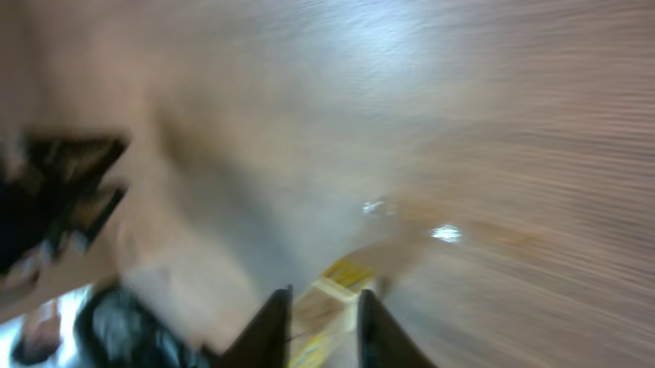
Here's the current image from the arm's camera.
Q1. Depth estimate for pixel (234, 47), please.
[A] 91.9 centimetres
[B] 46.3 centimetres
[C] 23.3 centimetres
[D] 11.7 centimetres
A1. C

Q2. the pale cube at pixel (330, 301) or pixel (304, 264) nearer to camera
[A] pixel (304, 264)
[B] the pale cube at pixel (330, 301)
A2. B

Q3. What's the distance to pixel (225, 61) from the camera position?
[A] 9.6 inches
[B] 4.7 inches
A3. A

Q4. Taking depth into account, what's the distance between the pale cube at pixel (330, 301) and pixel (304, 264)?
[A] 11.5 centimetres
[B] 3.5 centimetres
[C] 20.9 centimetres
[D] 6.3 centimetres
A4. D

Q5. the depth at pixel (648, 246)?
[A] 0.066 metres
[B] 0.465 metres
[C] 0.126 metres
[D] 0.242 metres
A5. C

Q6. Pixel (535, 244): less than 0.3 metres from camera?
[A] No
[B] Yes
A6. B

